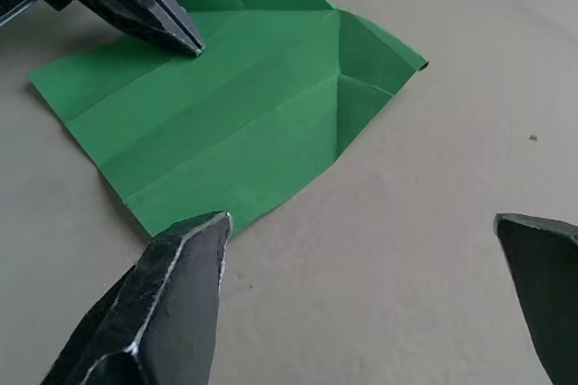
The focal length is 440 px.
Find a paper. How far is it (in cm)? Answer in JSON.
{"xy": [228, 130], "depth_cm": 20.3}
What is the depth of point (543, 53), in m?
0.21
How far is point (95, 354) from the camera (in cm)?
5.7
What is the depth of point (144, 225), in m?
0.18
